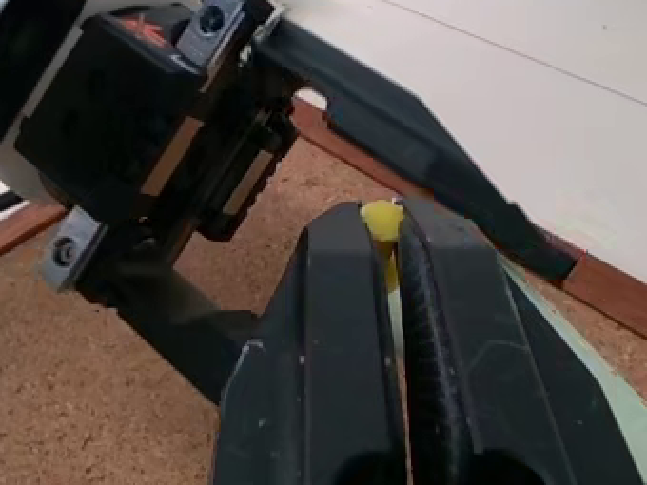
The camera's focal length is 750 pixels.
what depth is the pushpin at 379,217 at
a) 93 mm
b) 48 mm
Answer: a)
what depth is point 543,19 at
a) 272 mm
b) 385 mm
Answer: b)
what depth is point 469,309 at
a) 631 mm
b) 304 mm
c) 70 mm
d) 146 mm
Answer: c)
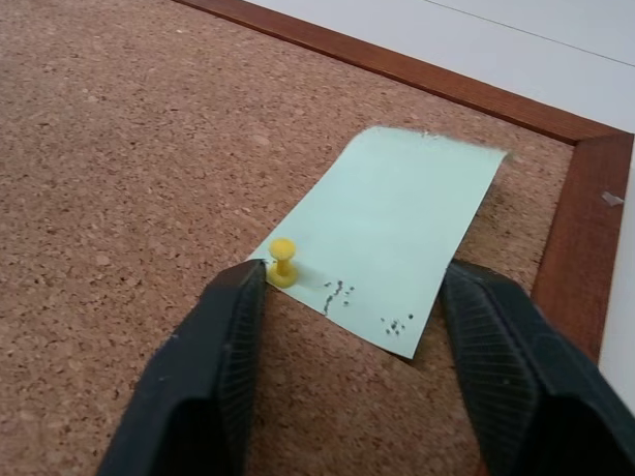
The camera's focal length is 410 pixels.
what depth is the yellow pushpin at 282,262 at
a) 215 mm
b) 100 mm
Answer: b)
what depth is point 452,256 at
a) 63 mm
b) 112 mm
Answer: b)
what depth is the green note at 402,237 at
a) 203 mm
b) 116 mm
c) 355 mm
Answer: b)
